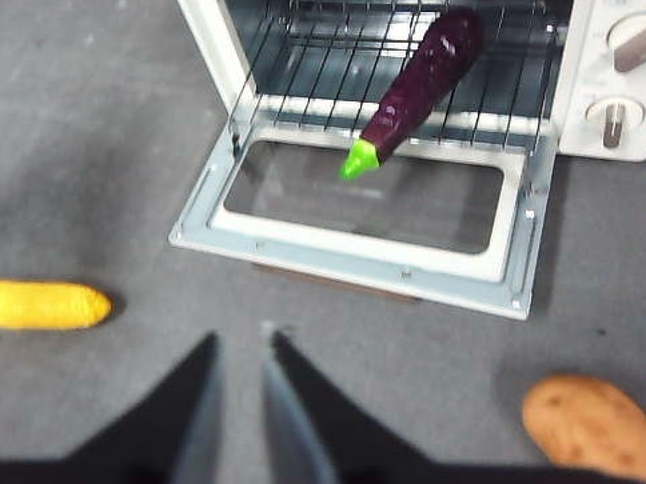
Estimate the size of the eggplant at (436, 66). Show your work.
Physical size ≈ 14.3 cm
Opposite edges: (368, 169), (474, 10)
Size in pixels = √((474 - 368)² + (169 - 10)²) = 191 px
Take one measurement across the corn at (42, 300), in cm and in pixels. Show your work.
Physical size ≈ 4.1 cm
Opposite edges: (42, 282), (42, 328)
Size in pixels = 328 - 282 = 46 px
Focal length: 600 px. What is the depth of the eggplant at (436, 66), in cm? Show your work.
Depth = focal length × physical size / size in pixels = 600 × 14.3 / 191 = 44.9 cm
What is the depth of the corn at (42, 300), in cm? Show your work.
Depth = focal length × physical size / size in pixels = 600 × 4.1 / 46 = 53.5 cm
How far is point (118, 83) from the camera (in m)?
0.708
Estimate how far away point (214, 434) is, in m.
0.115
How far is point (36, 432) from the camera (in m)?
0.509
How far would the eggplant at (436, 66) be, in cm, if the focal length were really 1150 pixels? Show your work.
Depth = focal length × physical size / size in pixels = 1150 × 14.3 / 191 = 86.1 cm
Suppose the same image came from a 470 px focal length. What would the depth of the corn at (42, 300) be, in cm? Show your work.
Depth = focal length × physical size / size in pixels = 470 × 4.1 / 46 = 41.9 cm
